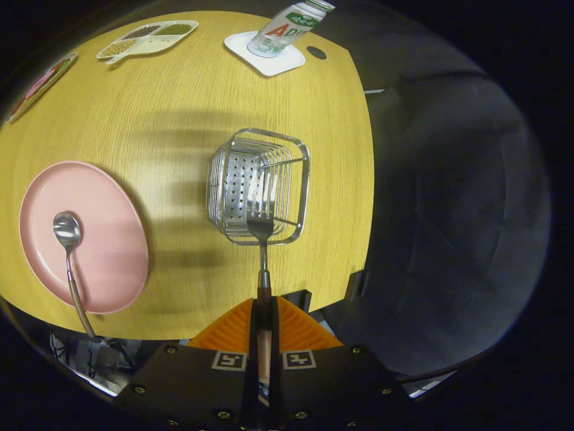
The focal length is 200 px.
estimated 3D distance, the wooden table at (167, 120) to the surface at (278, 109):
16.3 centimetres
the wooden table at (167, 120) observed depth:
18.1 centimetres
foreground pick, the surface at (278, 109) vs the pink plate at (107, 239):
the pink plate at (107, 239)
measured depth of the surface at (337, 206):
34.3 centimetres
the surface at (146, 146) depth beyond the surface at (245, 349):
10.3 centimetres
nearest pick (the surface at (293, 93), the surface at (368, 127)):
the surface at (293, 93)
dist the pink plate at (107, 239) to the surface at (298, 171):
27.9 centimetres
